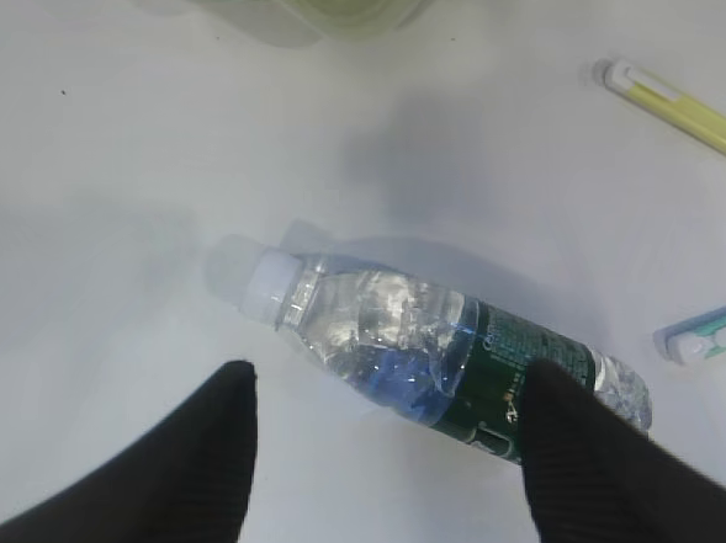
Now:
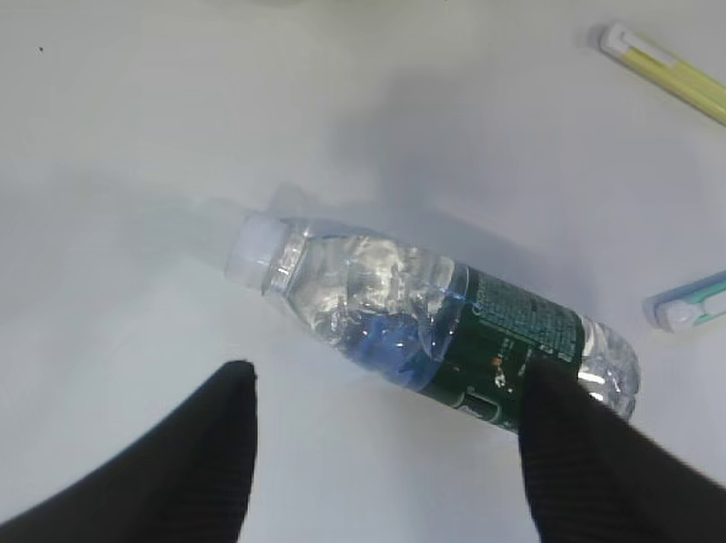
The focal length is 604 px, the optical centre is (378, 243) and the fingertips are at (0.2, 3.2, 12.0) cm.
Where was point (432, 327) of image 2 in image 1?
[443, 362]
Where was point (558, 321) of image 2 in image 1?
[569, 356]
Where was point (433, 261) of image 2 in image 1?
[443, 296]
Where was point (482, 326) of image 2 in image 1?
[493, 361]
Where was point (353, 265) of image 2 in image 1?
[365, 300]
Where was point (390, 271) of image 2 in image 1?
[401, 306]
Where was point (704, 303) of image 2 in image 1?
[715, 335]
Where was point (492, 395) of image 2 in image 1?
[504, 431]
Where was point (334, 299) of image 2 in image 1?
[346, 333]
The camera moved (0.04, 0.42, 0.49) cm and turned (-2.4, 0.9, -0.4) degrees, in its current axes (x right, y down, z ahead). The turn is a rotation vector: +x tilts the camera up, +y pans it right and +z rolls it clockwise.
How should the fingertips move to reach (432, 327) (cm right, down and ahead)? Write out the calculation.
Match in image 1: (443, 362)
Lens distortion: small
With the camera's turn undone = (443, 362) rotated by (2.4, -0.9, 0.4) degrees = (432, 336)
Shift in y = 336 - 327 = 9 px, too small to triangulate
Estimated depth ≈ 24.4 cm
Right of the camera = (x - centre x) × depth / focal length = (432 - 378) × 24.4 / 604 = 2.2 cm
Down from the camera = (y - centre y) × depth / focal length = (327 - 243) × 24.4 / 604 = 3.4 cm
From the fingertips = (right, down, depth) - fingertips = (2.2, 3.4, 24.4) - (0.2, 3.2, 12.0) = (2.0, 0.2, 12.4) cm
Between the fingers? no
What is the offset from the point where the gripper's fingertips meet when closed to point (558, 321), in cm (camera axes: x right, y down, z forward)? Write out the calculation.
Match in image 1: (569, 356)
Lens distortion: small, but the shift is too small to rely on once the turn is undone
Estimated depth ≈ 25.4 cm
Right of the camera = (x - centre x) × depth / focal length = (558 - 378) × 25.4 / 604 = 7.6 cm
Down from the camera = (y - centre y) × depth / focal length = (321 - 243) × 25.4 / 604 = 3.3 cm
From the fingertips = (right, down, depth) - fingertips = (7.6, 3.3, 25.4) - (0.2, 3.2, 12.0) = (7.4, 0.1, 13.4) cm
Between the fingers? no
